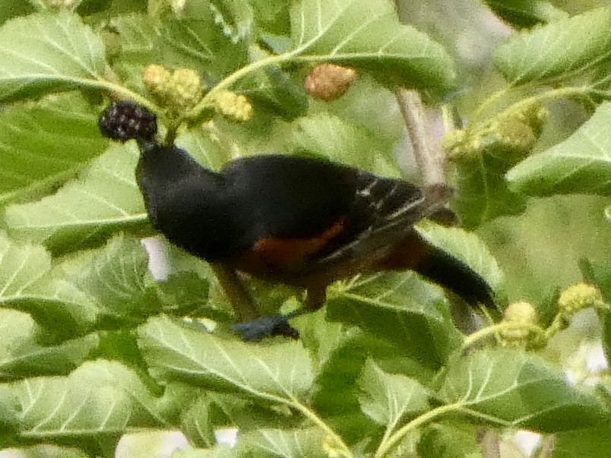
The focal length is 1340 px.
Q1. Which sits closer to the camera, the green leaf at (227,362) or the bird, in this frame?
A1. green leaf

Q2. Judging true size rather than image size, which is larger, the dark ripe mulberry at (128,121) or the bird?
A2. bird

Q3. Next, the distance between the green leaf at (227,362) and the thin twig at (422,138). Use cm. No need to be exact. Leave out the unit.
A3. 16

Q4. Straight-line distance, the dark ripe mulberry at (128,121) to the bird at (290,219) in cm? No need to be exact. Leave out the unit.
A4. 10

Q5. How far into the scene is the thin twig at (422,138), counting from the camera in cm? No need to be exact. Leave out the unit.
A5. 55

